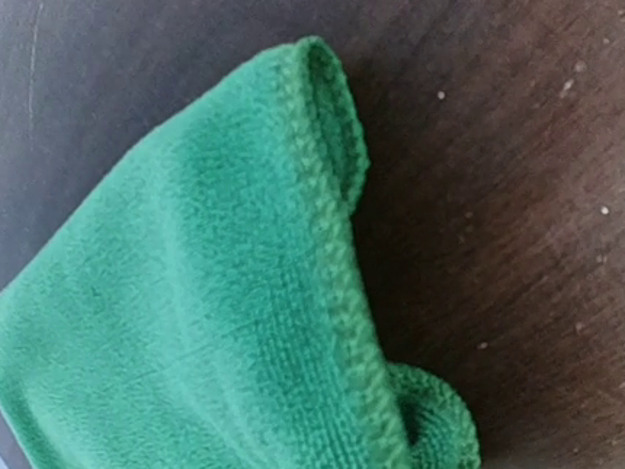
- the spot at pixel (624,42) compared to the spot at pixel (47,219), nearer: spot at pixel (624,42)
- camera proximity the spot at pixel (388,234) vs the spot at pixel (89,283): spot at pixel (388,234)
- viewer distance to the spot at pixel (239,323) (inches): 3
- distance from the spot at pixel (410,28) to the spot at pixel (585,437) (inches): 4
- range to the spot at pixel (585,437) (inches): 3
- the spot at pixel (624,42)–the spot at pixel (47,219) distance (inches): 7
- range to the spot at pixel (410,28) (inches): 3
